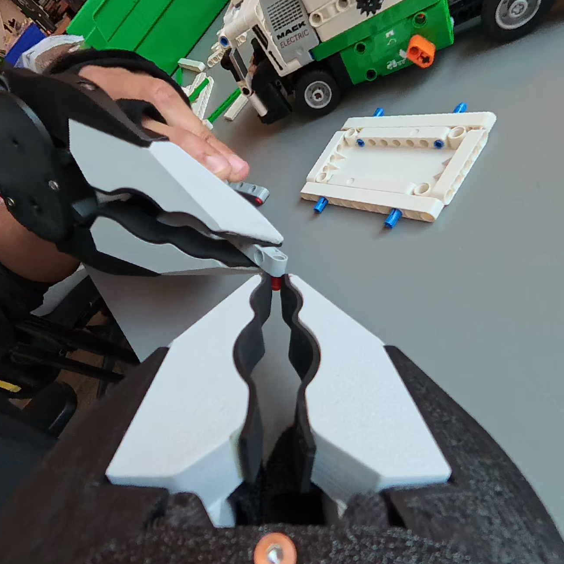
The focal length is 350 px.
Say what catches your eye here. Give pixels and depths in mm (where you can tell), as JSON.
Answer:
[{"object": "grey table", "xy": [497, 303], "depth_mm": 132}, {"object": "small red pin", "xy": [275, 283]}]

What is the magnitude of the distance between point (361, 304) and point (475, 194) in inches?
2.72

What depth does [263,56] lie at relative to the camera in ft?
0.819

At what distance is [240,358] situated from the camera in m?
0.090

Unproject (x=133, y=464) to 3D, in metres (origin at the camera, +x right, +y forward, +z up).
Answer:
(-0.028, 0.063, -0.035)

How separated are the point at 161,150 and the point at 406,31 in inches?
5.78

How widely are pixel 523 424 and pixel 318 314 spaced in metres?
0.075

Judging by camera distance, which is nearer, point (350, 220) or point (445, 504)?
point (445, 504)

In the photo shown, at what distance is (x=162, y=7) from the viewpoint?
18.57 inches

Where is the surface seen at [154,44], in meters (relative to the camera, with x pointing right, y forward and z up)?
(-0.163, 0.484, 0.301)

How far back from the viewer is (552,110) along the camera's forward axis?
0.160 m

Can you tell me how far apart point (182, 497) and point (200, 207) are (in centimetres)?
11.4

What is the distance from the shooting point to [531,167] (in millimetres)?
152

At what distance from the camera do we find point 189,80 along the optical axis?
461 mm

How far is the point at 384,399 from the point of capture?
77mm

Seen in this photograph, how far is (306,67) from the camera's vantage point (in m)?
0.241
